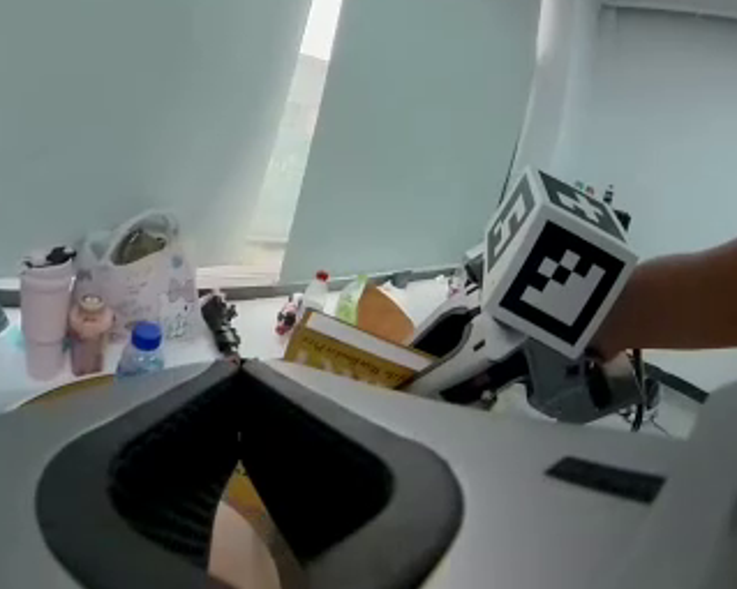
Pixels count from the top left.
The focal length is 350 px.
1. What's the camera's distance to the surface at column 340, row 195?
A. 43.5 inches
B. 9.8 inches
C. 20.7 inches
A. 43.5 inches
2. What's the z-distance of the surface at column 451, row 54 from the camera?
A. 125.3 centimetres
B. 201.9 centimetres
A. 125.3 centimetres
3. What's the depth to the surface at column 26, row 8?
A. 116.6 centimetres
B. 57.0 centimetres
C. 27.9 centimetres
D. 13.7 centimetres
C. 27.9 centimetres
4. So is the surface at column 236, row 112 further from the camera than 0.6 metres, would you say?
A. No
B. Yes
B. Yes
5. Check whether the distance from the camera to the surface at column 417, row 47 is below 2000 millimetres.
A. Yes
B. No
A. Yes
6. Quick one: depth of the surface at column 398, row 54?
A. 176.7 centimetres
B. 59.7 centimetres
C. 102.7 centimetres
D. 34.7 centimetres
C. 102.7 centimetres
